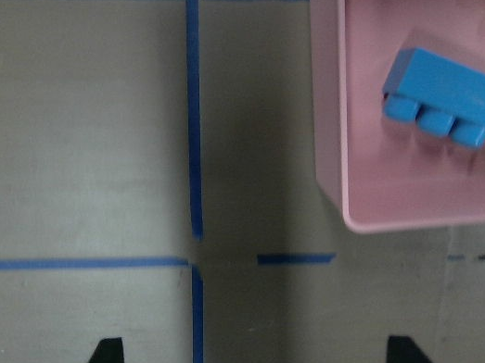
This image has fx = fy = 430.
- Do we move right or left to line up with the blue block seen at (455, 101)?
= right
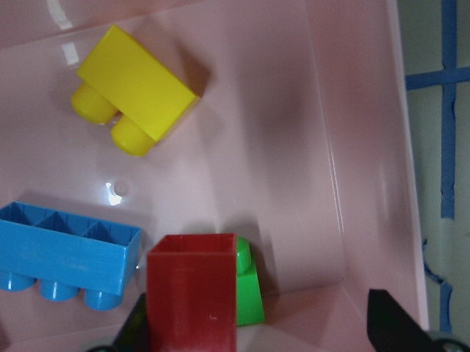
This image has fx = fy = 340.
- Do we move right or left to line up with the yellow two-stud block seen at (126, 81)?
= left
